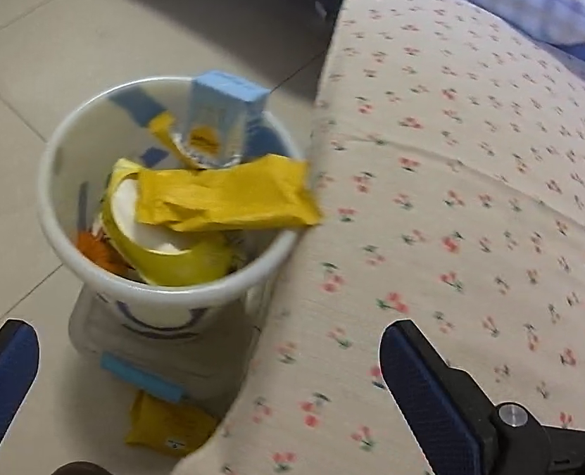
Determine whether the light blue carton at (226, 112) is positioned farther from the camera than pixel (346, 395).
yes
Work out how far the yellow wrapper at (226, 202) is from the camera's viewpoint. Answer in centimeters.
27.9 cm
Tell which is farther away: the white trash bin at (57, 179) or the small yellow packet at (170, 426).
the small yellow packet
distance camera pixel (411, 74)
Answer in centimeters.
37.1 cm
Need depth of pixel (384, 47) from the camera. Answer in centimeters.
39.1 cm
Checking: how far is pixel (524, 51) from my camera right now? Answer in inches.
17.7 in
